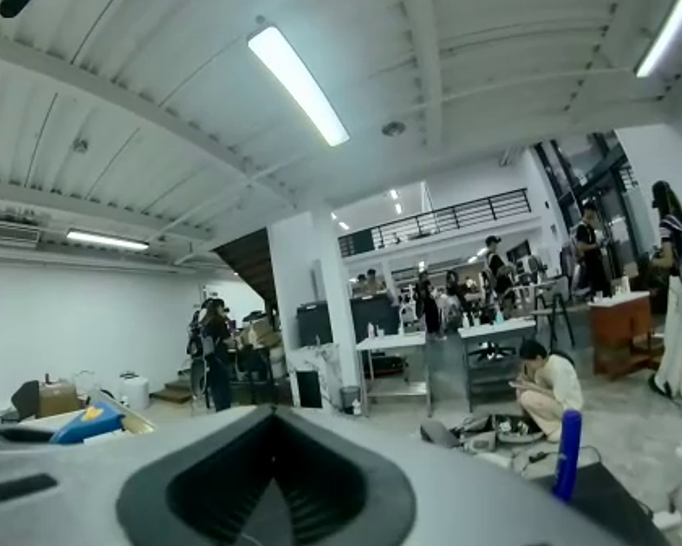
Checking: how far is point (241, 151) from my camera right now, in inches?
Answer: 85.5 in
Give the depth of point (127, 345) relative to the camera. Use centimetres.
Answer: 306.6 cm
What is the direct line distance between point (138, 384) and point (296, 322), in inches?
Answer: 108.5 in
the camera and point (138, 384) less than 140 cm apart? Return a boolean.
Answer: false
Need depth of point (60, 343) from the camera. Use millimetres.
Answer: 2022 mm
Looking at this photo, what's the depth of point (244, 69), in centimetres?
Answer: 134.0 cm
